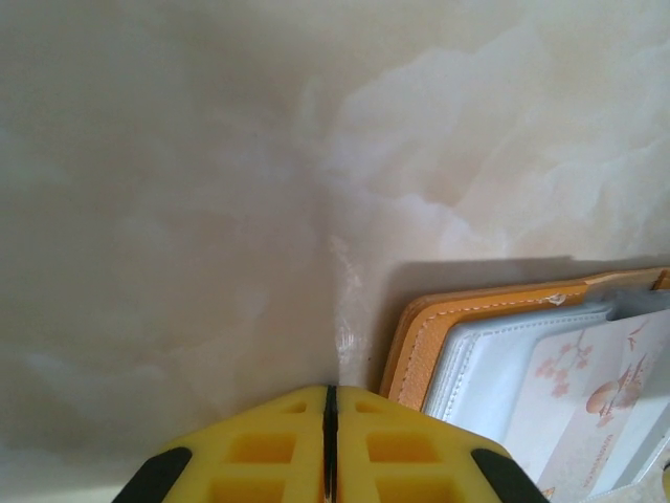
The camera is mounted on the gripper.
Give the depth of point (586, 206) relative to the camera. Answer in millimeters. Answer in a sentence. Point (586, 206) lies at roughly 104 millimeters from the camera.
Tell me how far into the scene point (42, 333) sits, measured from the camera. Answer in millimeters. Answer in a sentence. Along the camera's viewing axis, point (42, 333) is 61 millimeters out.
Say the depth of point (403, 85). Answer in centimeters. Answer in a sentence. Point (403, 85) is at a depth of 6.8 centimeters.
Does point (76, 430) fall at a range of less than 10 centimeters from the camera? yep
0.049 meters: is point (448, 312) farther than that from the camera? yep
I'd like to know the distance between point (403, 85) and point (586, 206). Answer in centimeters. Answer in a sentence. The 3D distance between point (403, 85) and point (586, 206) comes to 6.6 centimeters.
